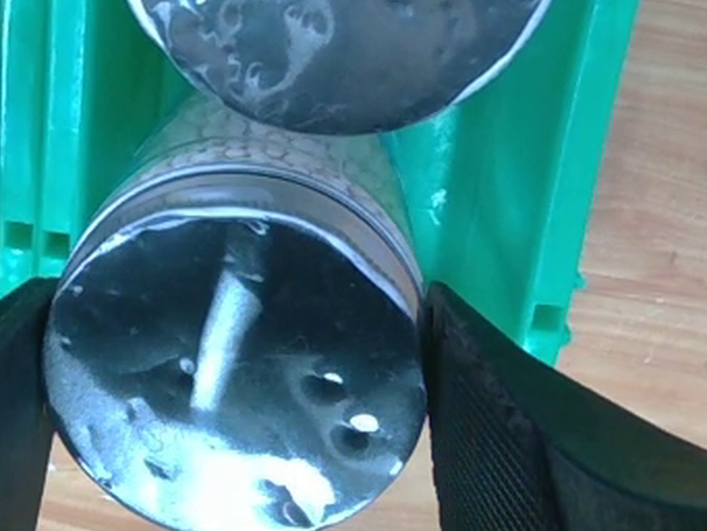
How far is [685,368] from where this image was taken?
301 mm

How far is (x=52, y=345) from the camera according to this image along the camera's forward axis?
12.5 cm

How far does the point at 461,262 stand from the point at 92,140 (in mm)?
122

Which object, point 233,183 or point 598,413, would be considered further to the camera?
point 233,183

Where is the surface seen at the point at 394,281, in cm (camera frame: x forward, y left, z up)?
(12.4, -0.5, -0.2)

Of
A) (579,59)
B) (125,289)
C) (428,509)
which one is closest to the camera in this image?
(125,289)

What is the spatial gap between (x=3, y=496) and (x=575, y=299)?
212 mm

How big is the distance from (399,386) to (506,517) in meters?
0.037

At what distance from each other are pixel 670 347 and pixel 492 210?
3.72 inches

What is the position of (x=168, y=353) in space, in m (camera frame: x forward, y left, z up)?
(0.125, 0.026, -0.012)

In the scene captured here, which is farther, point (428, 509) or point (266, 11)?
point (428, 509)

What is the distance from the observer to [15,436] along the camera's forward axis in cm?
11.8

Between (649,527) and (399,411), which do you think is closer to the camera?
(649,527)

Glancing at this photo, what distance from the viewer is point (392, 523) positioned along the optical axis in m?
0.328

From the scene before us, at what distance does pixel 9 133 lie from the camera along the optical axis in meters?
0.191

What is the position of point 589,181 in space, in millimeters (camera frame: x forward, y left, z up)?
(195, -50, 18)

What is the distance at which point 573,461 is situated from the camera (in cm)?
7.7

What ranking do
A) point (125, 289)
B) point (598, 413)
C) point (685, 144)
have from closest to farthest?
point (598, 413)
point (125, 289)
point (685, 144)

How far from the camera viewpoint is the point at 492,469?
0.322 ft

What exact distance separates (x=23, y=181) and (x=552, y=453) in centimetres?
15.1

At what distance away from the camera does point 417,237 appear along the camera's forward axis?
0.921 feet

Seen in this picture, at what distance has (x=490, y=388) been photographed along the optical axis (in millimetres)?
100
